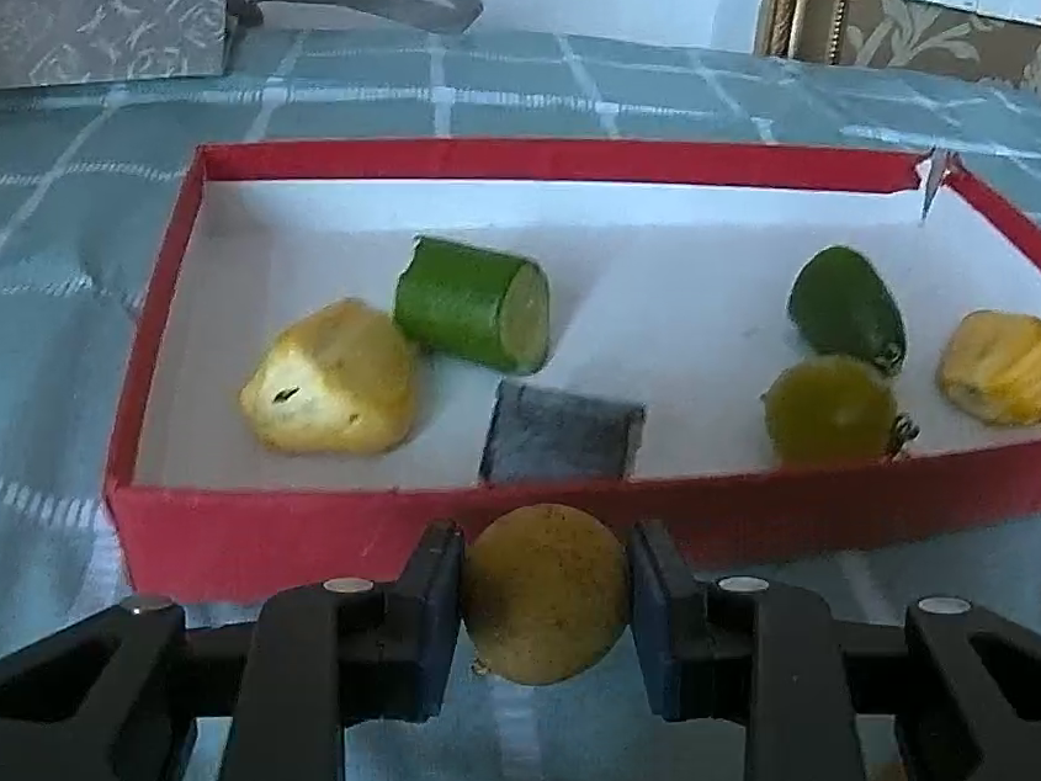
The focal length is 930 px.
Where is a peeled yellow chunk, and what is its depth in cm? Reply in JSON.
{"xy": [330, 378], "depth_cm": 21.3}
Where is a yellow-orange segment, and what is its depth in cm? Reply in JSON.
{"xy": [1004, 368], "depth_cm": 26.4}
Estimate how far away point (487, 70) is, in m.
0.541
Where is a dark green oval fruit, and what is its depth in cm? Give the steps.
Location: (843, 311)
Edge pixels: (792, 287), (905, 324)
Size in pixels = √((905 − 792)² + (324 − 287)²) = 119 px
Actual size ≈ 3.9 cm
Depth = focal length × actual size / size in pixels = 930 × 3.9 / 119 = 30.5 cm
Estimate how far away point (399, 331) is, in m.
0.254
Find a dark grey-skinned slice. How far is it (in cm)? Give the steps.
Location: (564, 432)
Edge pixels: (489, 430), (635, 457)
Size in pixels = √((635 − 489)² + (457 − 430)²) = 148 px
Actual size ≈ 3.1 cm
Depth = focal length × actual size / size in pixels = 930 × 3.1 / 148 = 19.5 cm
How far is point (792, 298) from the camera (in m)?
0.299
